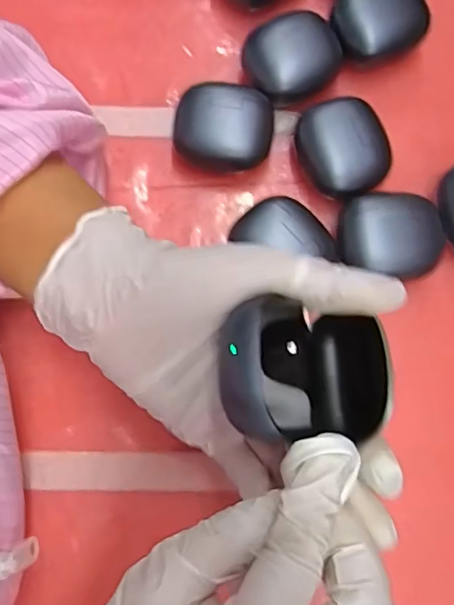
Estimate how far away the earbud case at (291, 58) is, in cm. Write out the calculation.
Opposite edges: (249, 81), (335, 34)
Actual span ≈ 5.9 cm
Span in the image = √((335 - 249)² + (81 - 34)²) = 98 px
Focal length ≈ 530 px
Depth = focal length × actual span / span in the image = 530 × 5.9 / 98 = 31.9 cm
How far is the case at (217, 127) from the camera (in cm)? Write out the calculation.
Opposite edges: (173, 127), (274, 127)
Actual span ≈ 5.8 cm
Span in the image = 274 - 173 = 101 px
Depth = focal length × actual span / span in the image = 530 × 5.8 / 101 = 30.4 cm
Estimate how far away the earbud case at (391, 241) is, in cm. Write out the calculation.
Opposite edges: (336, 236), (445, 236)
Actual span ≈ 6.1 cm
Span in the image = 445 - 336 = 109 px
Depth = focal length × actual span / span in the image = 530 × 6.1 / 109 = 29.7 cm
